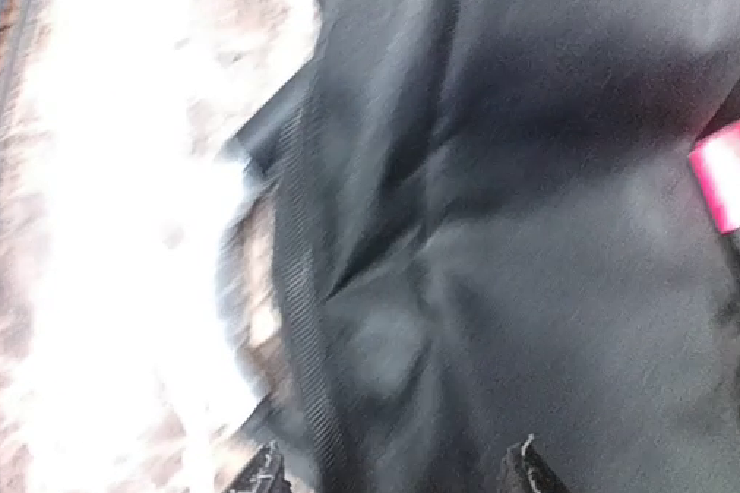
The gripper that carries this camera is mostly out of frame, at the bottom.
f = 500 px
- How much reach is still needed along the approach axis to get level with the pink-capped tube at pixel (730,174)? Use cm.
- 7.8 centimetres
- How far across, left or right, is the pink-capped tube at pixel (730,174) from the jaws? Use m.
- 0.116 metres right
